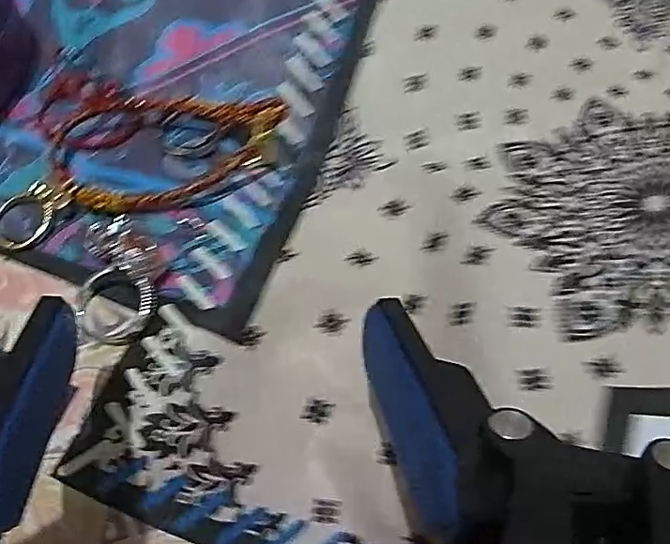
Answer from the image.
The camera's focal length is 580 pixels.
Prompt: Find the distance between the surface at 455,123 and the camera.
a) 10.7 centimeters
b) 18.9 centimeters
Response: b)

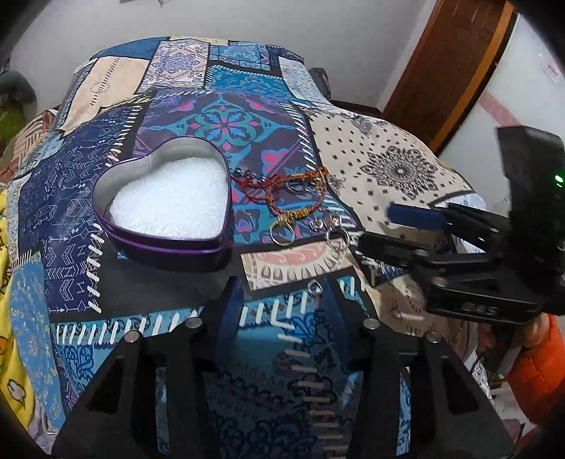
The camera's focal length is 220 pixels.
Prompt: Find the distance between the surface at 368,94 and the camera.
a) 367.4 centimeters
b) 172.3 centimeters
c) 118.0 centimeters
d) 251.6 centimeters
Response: b)

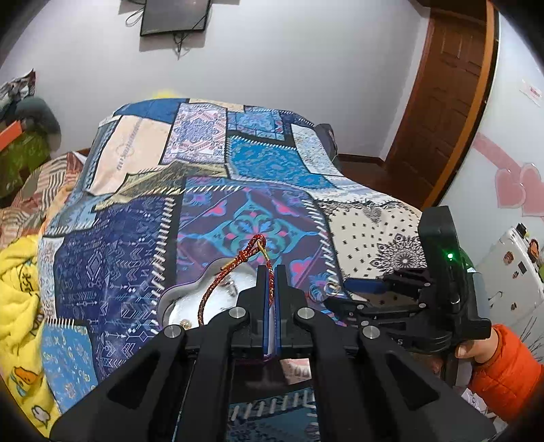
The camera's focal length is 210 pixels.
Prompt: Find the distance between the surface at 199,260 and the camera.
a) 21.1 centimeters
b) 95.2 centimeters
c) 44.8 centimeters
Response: a)

